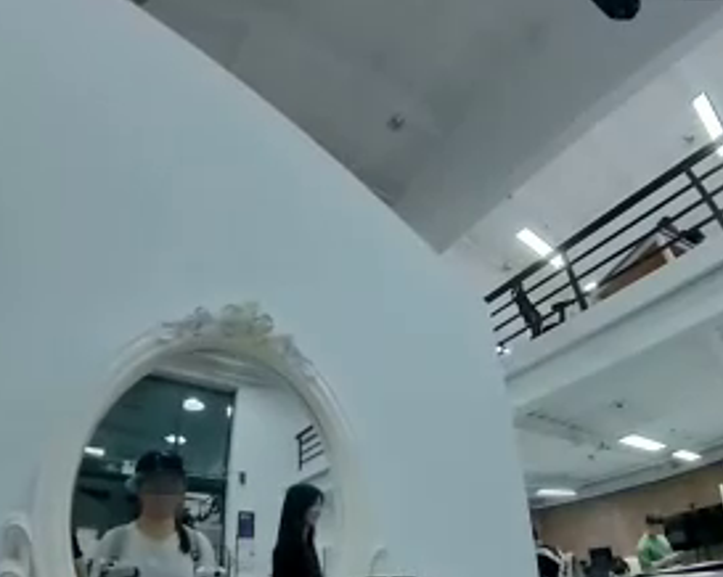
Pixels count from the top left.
Tell me how far into the scene point <549, 242> sits, measured from the camera. Measure in m. Use a full sentence.

By my estimate, point <549, 242> is 5.30 m from the camera.

Between point <719, 191> and point <369, 112>, what's closest to the camera? Use a full sentence.

Of point <369, 112> and point <719, 191>, the one nearer the lens is point <719, 191>.

Which of point <446, 27> and point <576, 535> is the camera farther from? Use a full sentence.

Of point <446, 27> and point <576, 535>, the one farther from the camera is point <576, 535>.

What's the distance to point <703, 456> from the camera position in m? Use a full sentence.

In camera coordinates, point <703, 456> has a depth of 5.17 m.

From the viewpoint of this shot, is point <719, 342> under 6 m away? (Y/N)

Y.

